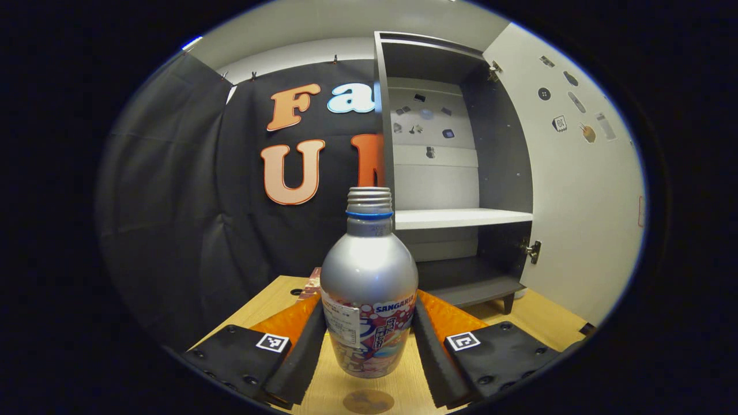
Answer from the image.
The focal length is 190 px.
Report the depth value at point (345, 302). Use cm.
8.7 cm
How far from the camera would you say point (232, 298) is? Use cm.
62.0 cm
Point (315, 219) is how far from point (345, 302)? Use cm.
68.3 cm
